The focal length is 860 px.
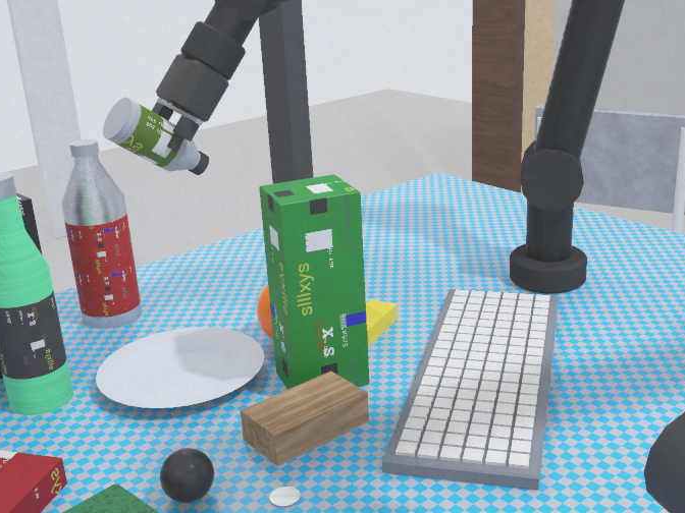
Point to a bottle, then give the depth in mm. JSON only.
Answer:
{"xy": [21, 305], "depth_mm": 811}

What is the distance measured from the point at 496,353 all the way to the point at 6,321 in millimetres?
474

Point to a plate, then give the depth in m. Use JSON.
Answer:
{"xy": [179, 367], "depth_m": 0.915}

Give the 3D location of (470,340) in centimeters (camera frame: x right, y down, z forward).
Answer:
(13.5, 8.9, 90.7)

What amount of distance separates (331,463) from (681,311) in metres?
0.476

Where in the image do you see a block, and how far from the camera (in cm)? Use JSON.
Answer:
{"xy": [304, 417], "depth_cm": 76.0}

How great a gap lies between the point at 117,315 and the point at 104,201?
0.138 m

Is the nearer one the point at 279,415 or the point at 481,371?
the point at 279,415

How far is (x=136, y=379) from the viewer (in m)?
0.898

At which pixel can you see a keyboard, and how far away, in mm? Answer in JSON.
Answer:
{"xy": [480, 392], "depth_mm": 809}

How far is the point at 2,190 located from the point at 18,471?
0.812 feet

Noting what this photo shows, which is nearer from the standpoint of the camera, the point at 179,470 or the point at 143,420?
the point at 179,470

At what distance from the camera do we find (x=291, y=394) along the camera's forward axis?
79.9 cm

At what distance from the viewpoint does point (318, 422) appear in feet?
2.510

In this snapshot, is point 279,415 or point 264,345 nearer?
point 279,415

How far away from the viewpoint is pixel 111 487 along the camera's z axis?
694 millimetres

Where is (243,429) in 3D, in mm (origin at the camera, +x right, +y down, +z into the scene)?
(-89, 156, 784)

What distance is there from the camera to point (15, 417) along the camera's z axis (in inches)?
33.43

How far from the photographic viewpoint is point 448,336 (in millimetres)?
919

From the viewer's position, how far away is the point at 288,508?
0.695 m

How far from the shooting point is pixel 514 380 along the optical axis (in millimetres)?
826
